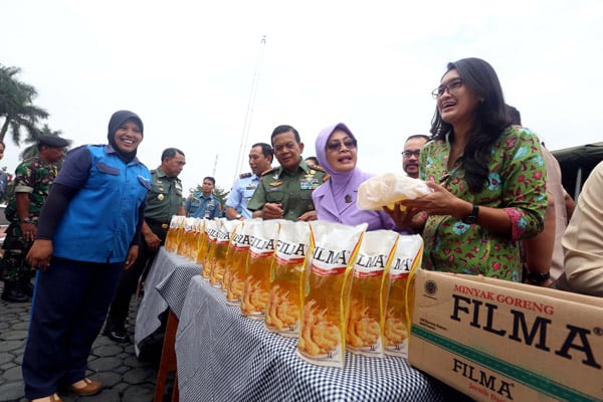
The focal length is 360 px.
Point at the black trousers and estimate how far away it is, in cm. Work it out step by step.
Pixel: (133, 279)
Edges: (108, 331), (160, 222)
Size in pixels = sqrt((160 - 108)^2 + (331 - 222)^2) = 121 px
True size ≈ 96.2 cm
Distance from the camera = focal length * true size / size in pixels = 360 * 96.2 / 121 = 286.2 cm
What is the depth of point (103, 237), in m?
1.949
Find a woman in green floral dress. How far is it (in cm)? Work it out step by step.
Pixel: (477, 179)
Edges: (475, 58), (477, 273)
Size in pixels = sqrt((477 - 475)^2 + (273 - 58)^2) = 215 px
True size ≈ 73.8 cm
Distance from the camera = focal length * true size / size in pixels = 360 * 73.8 / 215 = 123.6 cm
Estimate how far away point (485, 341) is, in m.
0.791
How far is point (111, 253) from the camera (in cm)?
199.1
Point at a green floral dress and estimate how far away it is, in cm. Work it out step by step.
Pixel: (498, 192)
Edges: (454, 270), (527, 130)
Size in pixels = sqrt((527 - 454)^2 + (270 - 130)^2) = 158 px
True size ≈ 53.2 cm
Distance from the camera = focal length * true size / size in pixels = 360 * 53.2 / 158 = 121.2 cm
